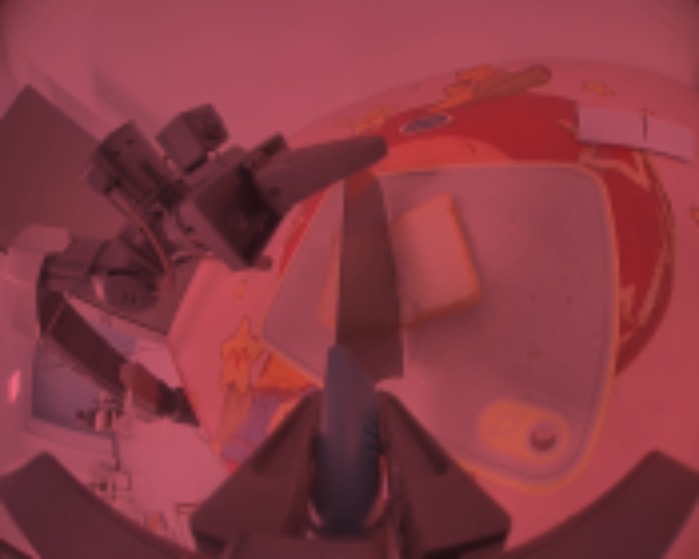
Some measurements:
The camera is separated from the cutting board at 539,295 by 9.4 cm.
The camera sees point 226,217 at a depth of 10.2 cm.
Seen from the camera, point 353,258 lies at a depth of 11.9 cm.
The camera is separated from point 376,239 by 14.1 cm.
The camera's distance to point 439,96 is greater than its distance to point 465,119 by 4.6 cm.
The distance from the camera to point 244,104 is 45.2 cm.
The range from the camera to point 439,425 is 9.5 cm.
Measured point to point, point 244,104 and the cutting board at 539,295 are 69.7 cm apart.
